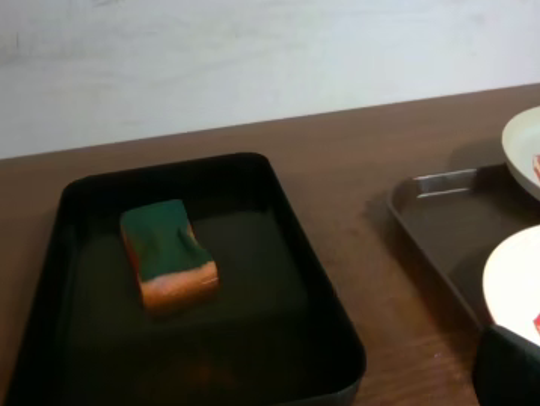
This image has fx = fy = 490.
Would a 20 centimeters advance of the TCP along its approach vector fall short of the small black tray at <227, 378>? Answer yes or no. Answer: No
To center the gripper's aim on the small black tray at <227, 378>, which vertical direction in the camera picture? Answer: down
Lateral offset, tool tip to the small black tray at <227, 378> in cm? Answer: left by 0.6
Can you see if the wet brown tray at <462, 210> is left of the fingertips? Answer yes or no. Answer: No
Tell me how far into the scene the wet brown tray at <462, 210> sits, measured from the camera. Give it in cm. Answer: 42.2
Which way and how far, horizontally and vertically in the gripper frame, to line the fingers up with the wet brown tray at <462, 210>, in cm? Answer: right by 19.4 and down by 13.4
